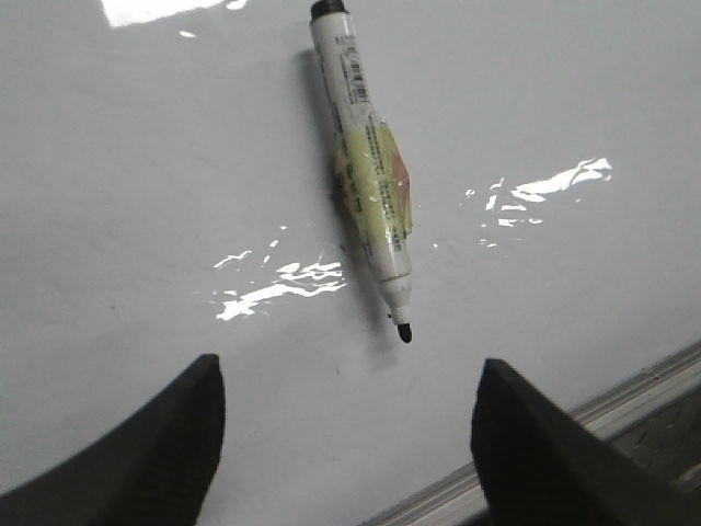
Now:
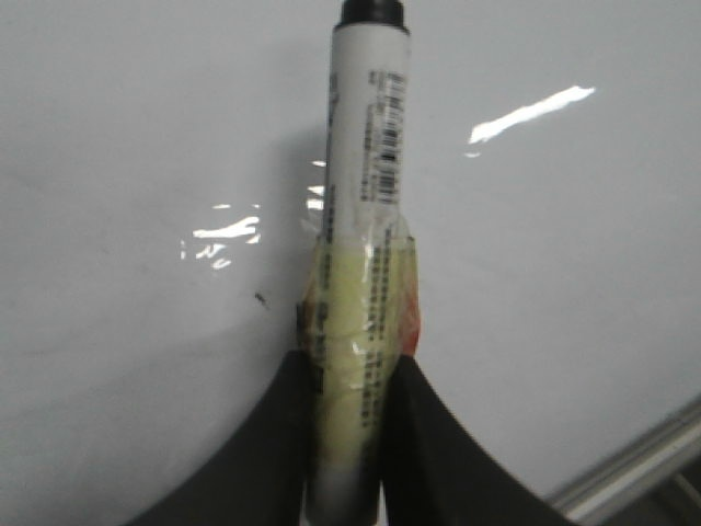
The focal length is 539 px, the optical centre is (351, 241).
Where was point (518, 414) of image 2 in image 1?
[526, 360]
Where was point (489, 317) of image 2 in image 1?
[503, 287]
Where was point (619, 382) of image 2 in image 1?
[602, 344]
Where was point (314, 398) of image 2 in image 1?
on the gripper
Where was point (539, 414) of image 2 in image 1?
[541, 361]
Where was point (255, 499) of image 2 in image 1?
on the gripper
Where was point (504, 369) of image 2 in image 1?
[514, 326]
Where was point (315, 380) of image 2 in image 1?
on the gripper
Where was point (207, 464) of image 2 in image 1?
on the gripper
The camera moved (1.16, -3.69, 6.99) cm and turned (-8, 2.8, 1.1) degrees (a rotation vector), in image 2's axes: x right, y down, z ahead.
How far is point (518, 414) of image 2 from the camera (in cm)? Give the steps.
Match in image 1: (526, 360)
Lens distortion: small
Corrected for the turn = (526, 360) rotated by (8, -2.8, -1.1) degrees = (496, 279)
Shift in y = 279 - 414 = -135 px
Pixels from centre = 279 - 241 = 38 px
Depth = (focal length × move down - pixels from centre × move ahead) / shift = (539 × (-3.69) - 38 × 6.99) / (-135) = (-1988.91 - 265.62) / (-135) = -2254.53 / (-135) = 16.7 cm
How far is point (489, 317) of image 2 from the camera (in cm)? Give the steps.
Match in image 1: (503, 287)
Lens distortion: small
Corrected for the turn = (503, 287) rotated by (8, -2.8, -1.1) degrees = (475, 209)
Shift in y = 209 - 317 = -108 px
Pixels from centre = 209 - 241 = -32 px
Depth = (focal length × move down - pixels from centre × move ahead) / shift = (539 × (-3.69) - (-32) × 6.99) / (-108) = (-1988.91 - (-223.68)) / (-108) = -1765.23 / (-108) = 16.3 cm
